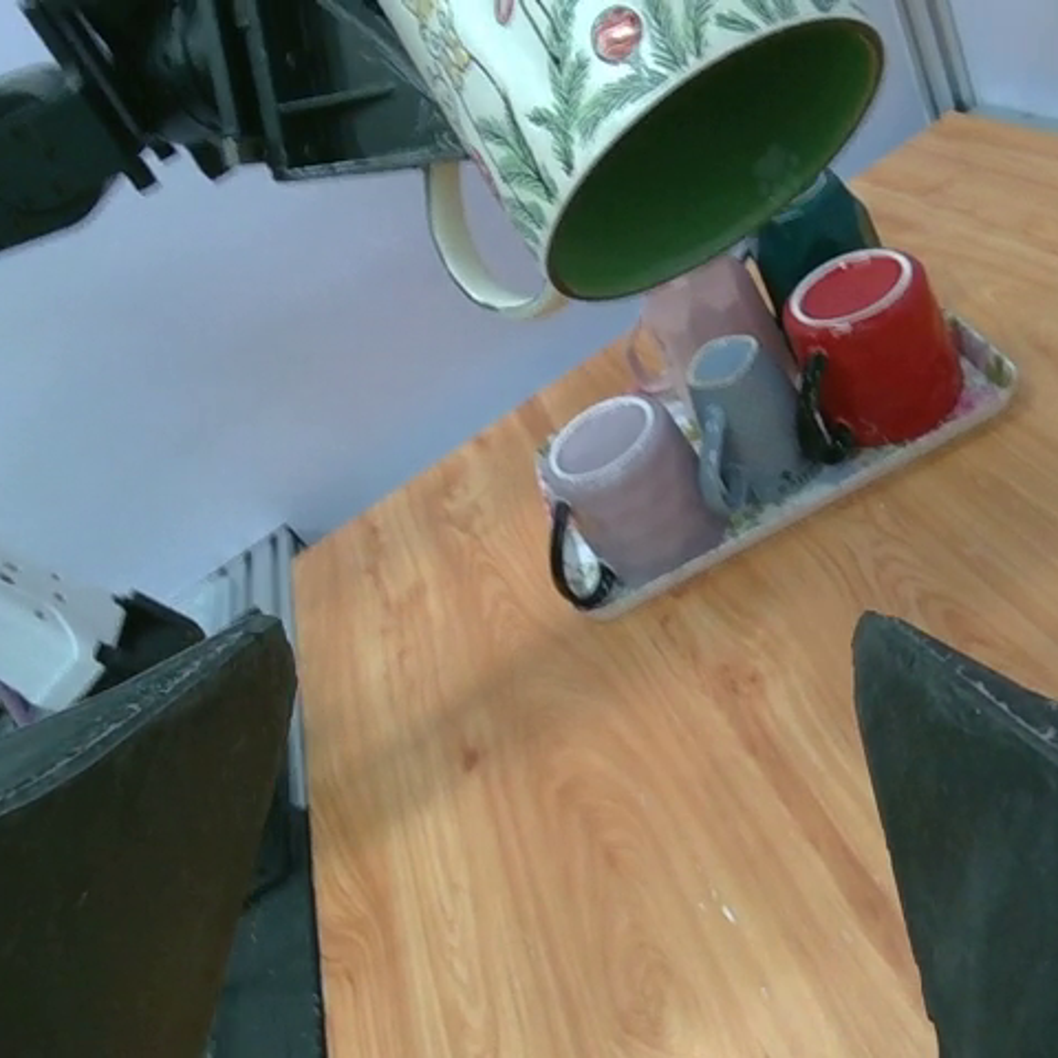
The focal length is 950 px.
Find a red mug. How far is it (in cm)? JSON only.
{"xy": [862, 314], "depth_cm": 51.7}
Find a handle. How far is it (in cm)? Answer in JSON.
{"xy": [486, 298], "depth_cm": 32.1}
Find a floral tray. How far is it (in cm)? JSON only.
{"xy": [849, 474], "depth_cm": 56.0}
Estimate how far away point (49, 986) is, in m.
0.08
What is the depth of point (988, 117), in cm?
80.6
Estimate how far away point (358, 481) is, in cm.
89.4
